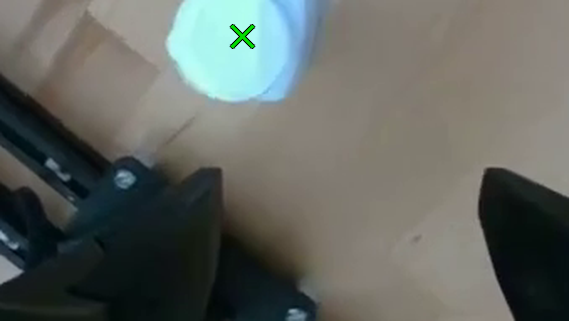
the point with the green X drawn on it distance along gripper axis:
7.0 cm
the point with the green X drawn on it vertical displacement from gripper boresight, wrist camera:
up: 1.8 cm
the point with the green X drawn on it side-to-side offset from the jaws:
left: 2.8 cm
